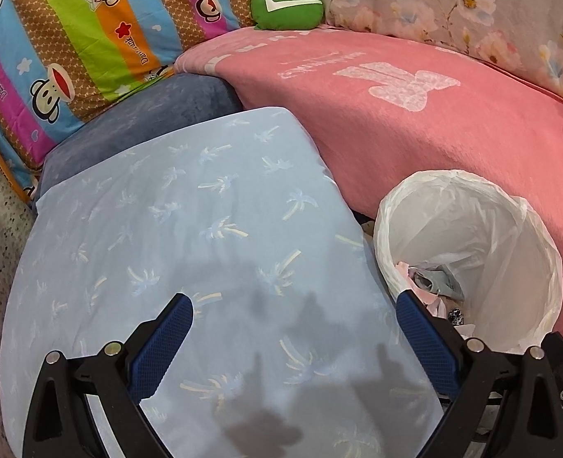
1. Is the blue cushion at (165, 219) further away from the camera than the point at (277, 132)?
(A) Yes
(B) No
(B) No
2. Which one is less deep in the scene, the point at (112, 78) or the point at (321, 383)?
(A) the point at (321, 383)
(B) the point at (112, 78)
(A) the point at (321, 383)
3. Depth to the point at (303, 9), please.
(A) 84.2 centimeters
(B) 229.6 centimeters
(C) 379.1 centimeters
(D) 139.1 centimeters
(A) 84.2 centimeters
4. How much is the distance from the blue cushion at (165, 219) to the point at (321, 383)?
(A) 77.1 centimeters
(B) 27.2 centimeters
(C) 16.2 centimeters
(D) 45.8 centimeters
(B) 27.2 centimeters
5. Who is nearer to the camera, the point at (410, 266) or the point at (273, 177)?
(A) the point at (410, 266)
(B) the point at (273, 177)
(B) the point at (273, 177)
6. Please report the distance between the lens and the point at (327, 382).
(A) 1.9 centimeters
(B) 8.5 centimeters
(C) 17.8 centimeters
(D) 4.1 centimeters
(C) 17.8 centimeters
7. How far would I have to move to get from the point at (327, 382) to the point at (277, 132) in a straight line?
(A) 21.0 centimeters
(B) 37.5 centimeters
(B) 37.5 centimeters
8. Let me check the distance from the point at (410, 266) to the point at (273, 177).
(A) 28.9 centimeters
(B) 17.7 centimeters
(A) 28.9 centimeters
